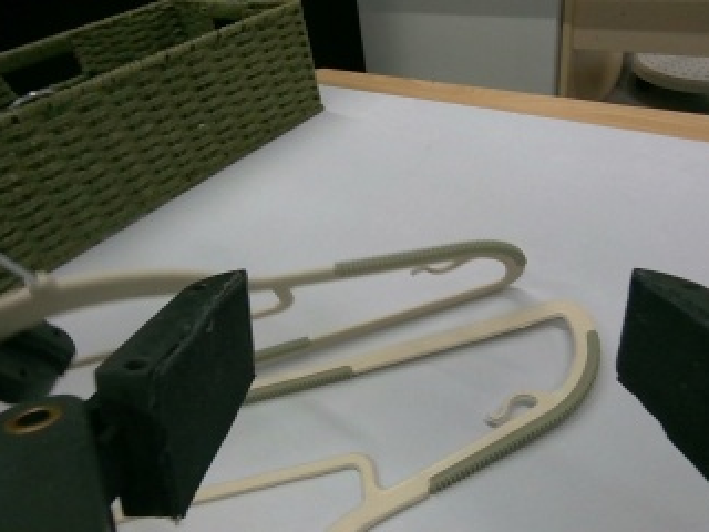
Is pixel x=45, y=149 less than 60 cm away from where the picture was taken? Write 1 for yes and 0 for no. 1
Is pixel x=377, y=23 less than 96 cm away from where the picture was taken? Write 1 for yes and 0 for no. 0
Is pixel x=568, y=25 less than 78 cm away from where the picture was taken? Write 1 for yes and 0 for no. 0
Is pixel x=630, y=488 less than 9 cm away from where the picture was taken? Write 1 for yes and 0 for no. 0
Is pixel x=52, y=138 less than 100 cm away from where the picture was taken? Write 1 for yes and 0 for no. 1
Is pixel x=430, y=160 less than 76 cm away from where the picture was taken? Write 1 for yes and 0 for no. 1
